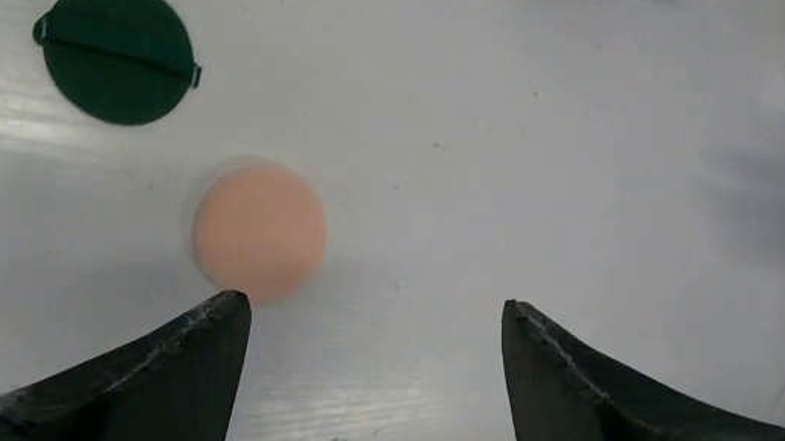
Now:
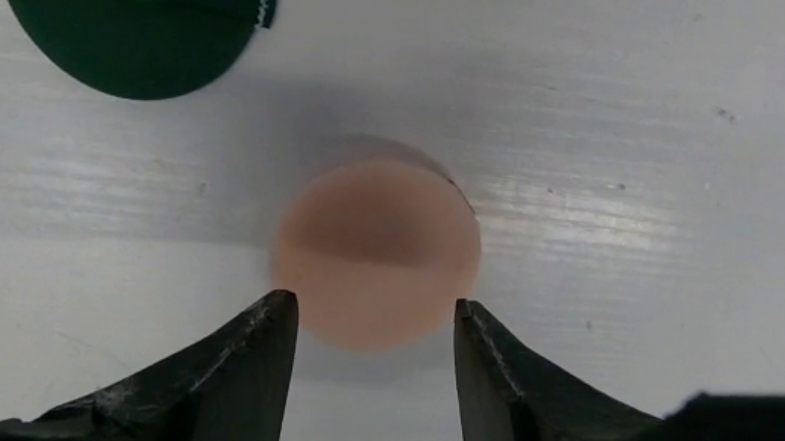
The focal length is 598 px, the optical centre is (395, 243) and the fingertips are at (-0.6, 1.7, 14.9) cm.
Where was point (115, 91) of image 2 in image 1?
[101, 116]
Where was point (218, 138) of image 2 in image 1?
[161, 154]
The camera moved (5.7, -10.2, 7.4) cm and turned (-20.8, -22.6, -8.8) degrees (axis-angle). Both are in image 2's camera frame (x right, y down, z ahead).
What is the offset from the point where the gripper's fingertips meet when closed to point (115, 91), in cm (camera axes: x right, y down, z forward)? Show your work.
Same point in image 1: (101, 116)
Lens distortion: small
With the camera's turn undone = (101, 116) rotated by (20.8, 22.6, 8.8) degrees = (375, -145)
Shift in x = 375 - 115 = 260 px
Pixels from centre = 375 - 395 = -20 px
Depth = (focal length * move right - pixels from centre * move ahead) / shift = (598 * 5.7 - (-20) * 7.4) / 260 = (3408.6 - (-148)) / 260 = 3556.6 / 260 = 13.7 cm
Right of the camera = (x - centre x) * depth / focal length = (115 - 395) * 13.7 / 598 = -6.4 cm
Down from the camera = (y - centre y) * depth / focal length = (91 - 243) * 13.7 / 598 = -3.5 cm
Offset = (right, down, depth) - fingertips = (-6.4, -3.5, 13.7) - (-0.6, 1.7, 14.9) = (-5.8, -5.2, -1.2) cm
Would closing now pinch that exact spot? no
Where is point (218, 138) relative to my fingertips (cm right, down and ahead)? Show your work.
Same point in image 1: (161, 154)
Lens distortion: small
With the camera's turn undone = (161, 154) rotated by (20.8, 22.6, 8.8) degrees = (430, -98)
Shift in y = -98 - 138 = -236 px
Pixels from centre = -98 - 243 = -341 px
Depth = (focal length * move down - pixels from centre * move ahead) / shift = (598 * (-10.2) - (-341) * 7.4) / (-236) = (-6099.6 - (-2523.4)) / (-236) = -3576.2 / (-236) = 15.2 cm
Right of the camera = (x - centre x) * depth / focal length = (218 - 395) * 15.2 / 598 = -4.5 cm
Down from the camera = (y - centre y) * depth / focal length = (138 - 243) * 15.2 / 598 = -2.7 cm
Offset = (right, down, depth) - fingertips = (-4.5, -2.7, 15.2) - (-0.6, 1.7, 14.9) = (-3.9, -4.4, 0.3) cm
Would closing now pinch that exact spot? no
